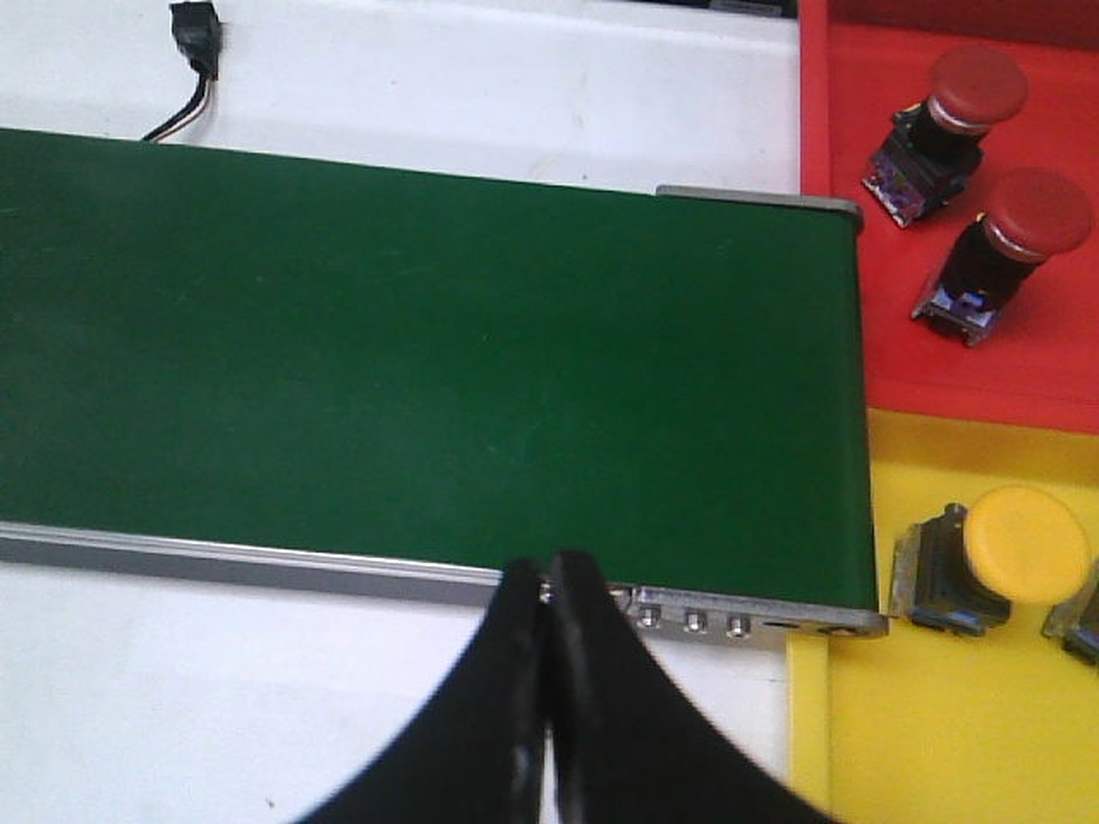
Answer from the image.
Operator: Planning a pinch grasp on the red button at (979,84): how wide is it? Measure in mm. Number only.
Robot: 36
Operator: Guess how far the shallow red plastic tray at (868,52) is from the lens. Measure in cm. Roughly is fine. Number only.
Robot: 44
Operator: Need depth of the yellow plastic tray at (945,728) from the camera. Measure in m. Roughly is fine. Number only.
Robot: 0.31
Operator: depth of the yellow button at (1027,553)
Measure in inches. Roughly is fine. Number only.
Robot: 10
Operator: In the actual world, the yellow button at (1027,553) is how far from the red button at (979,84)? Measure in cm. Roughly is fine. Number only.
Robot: 19
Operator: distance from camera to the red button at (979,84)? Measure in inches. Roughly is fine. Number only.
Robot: 13
